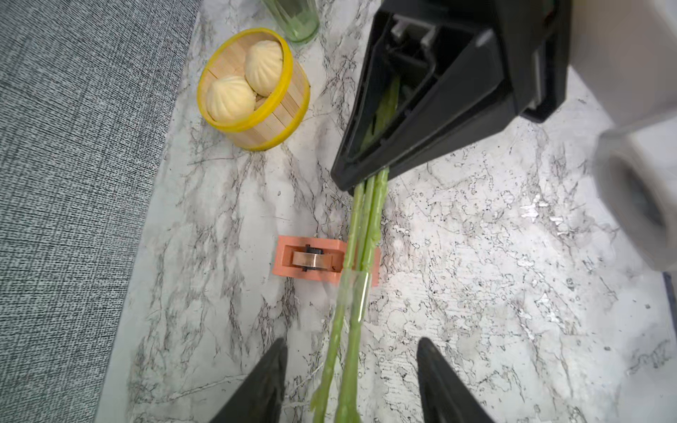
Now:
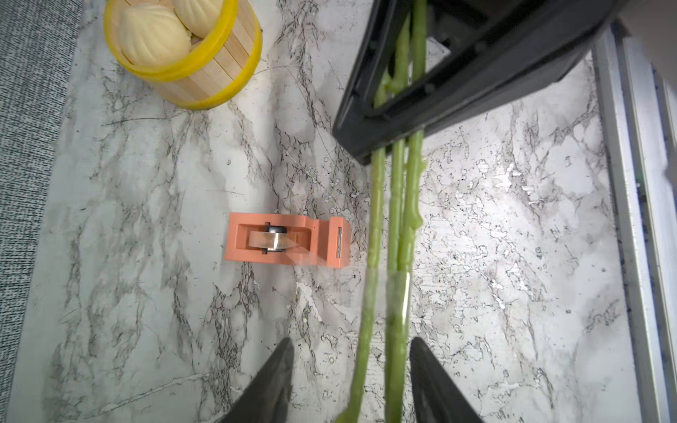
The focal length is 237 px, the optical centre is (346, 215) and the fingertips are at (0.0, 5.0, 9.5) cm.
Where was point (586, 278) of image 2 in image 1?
[627, 314]
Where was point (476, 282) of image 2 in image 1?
[503, 310]
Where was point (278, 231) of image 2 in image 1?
[316, 252]
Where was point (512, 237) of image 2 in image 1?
[540, 267]
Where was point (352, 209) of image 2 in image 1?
[381, 235]
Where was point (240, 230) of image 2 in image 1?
[286, 250]
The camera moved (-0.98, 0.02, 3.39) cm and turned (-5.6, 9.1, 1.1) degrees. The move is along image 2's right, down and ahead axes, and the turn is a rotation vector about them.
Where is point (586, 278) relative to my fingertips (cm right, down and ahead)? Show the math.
In image 1: (627, 314)
Lens distortion: small
Without the rotation = (627, 314) rotated by (5.6, -9.1, -1.1) degrees = (545, 271)
Parallax in x = 545 - 586 = -41 px
Pixels from centre = 545 - 346 = 199 px
Depth = (focal length * move right - pixels from centre * move ahead) / parallax = (237 * (-0.98) - 199 * 3.39) / (-41) = (-232.26 - 674.61) / (-41) = -906.87 / (-41) = 22.1 cm
Right of the camera: about 22.5 cm
Down from the camera: about 5.4 cm
From the fingertips = (right, down, depth) - fingertips = (22.5, 5.4, 22.1) - (0.0, 5.0, 9.5) = (22.5, 0.4, 12.6) cm
Between the fingers? no
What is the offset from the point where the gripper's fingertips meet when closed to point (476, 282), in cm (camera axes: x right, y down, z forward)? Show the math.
In image 1: (503, 310)
Lens distortion: small
Without the rotation = (503, 310) rotated by (5.6, -9.1, -1.1) degrees = (451, 275)
Parallax in x = 451 - 476 = -25 px
Pixels from centre = 451 - 346 = 105 px
Depth = (focal length * move right - pixels from centre * move ahead) / parallax = (237 * (-0.98) - 105 * 3.39) / (-25) = (-232.26 - 355.95) / (-25) = -588.21 / (-25) = 23.5 cm
Right of the camera: about 12.9 cm
Down from the camera: about 6.2 cm
From the fingertips = (right, down, depth) - fingertips = (12.9, 6.2, 23.5) - (0.0, 5.0, 9.5) = (12.9, 1.2, 14.0) cm
Between the fingers? no
